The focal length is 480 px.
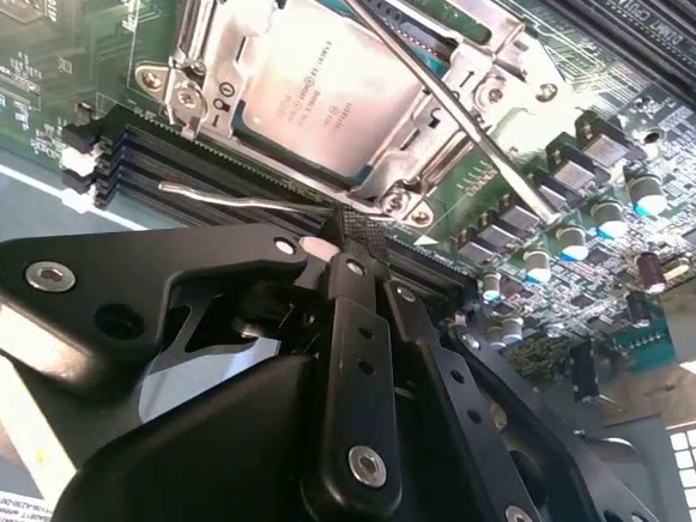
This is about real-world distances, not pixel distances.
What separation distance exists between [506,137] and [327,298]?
2.73 inches

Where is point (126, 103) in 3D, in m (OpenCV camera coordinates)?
(-0.069, -0.049, 0.145)

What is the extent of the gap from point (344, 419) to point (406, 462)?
0.015 m

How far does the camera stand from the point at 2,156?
0.168 meters

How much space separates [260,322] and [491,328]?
0.126 metres

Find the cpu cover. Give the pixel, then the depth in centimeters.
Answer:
(222,53), 11.8 centimeters

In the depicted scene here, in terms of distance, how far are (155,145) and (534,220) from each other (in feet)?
0.401

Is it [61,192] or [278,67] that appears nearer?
[278,67]

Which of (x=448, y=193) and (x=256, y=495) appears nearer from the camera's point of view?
(x=256, y=495)

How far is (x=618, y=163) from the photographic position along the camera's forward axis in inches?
5.22

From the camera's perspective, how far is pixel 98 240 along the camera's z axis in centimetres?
8.1

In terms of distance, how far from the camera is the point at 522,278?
7.01 inches

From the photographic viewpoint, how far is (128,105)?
0.477 ft

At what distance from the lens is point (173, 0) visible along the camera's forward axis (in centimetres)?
11.7

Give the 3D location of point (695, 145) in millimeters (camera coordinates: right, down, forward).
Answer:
(91, -30, 125)

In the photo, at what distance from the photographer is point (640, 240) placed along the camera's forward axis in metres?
0.154

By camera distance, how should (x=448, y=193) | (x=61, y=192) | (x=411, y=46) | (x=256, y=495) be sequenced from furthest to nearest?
(x=61, y=192) → (x=448, y=193) → (x=411, y=46) → (x=256, y=495)

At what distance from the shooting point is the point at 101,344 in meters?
0.064
